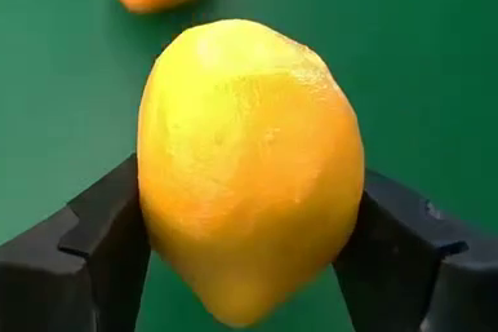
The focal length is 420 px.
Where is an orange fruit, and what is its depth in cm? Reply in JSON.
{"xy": [250, 151], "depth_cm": 7.2}
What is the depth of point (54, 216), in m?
0.071
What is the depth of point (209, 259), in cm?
7.5
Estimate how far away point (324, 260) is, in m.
0.079
